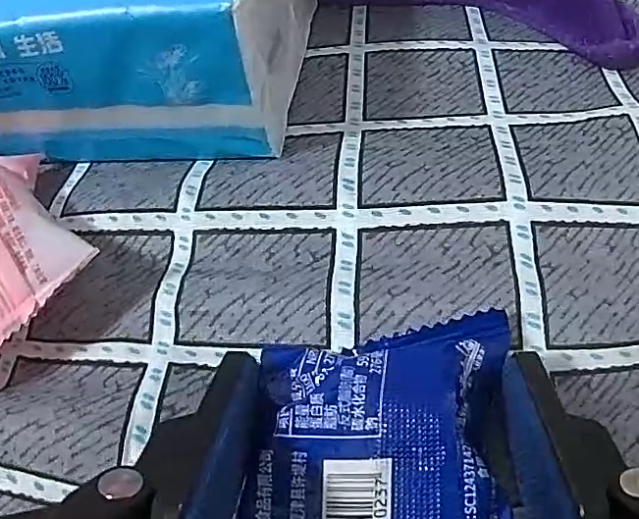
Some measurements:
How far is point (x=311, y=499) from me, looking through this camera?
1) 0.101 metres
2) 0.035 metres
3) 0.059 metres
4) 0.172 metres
1

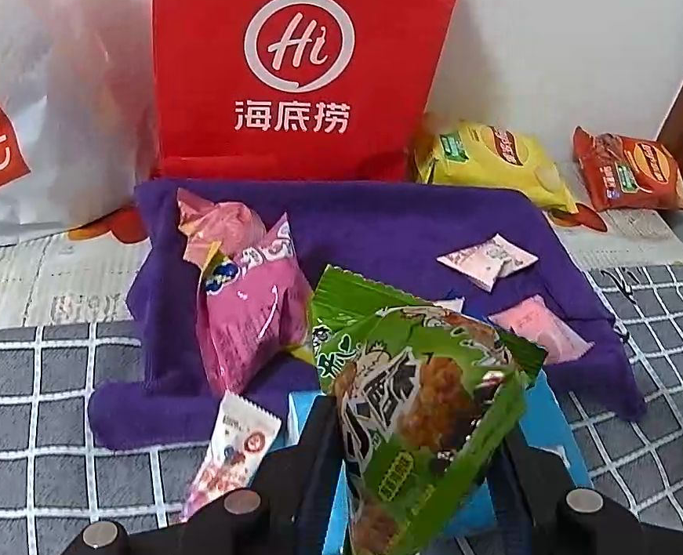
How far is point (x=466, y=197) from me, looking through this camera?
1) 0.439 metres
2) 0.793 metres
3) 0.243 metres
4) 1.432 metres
1

